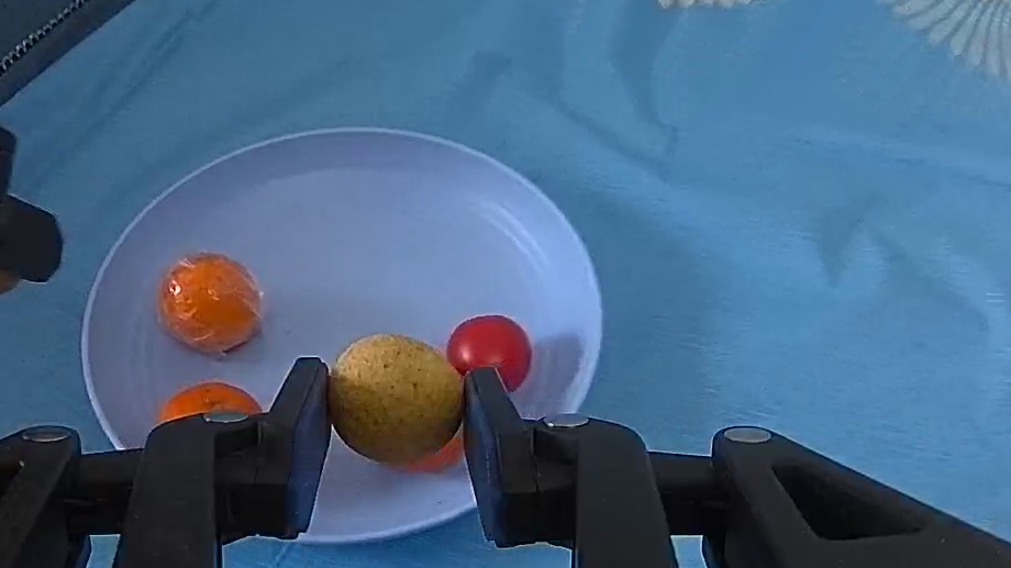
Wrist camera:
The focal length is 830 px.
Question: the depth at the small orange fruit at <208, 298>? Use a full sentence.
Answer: In camera coordinates, the small orange fruit at <208, 298> has a depth of 29.7 cm.

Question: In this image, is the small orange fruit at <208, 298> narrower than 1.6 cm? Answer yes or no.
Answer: No.

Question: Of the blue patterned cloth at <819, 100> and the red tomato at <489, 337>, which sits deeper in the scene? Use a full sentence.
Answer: In terms of distance to the camera, between the blue patterned cloth at <819, 100> and the red tomato at <489, 337> the larger belongs to the blue patterned cloth.

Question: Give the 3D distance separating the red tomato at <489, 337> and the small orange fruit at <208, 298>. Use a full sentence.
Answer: The straight-line distance between the red tomato at <489, 337> and the small orange fruit at <208, 298> is 10.3 cm.

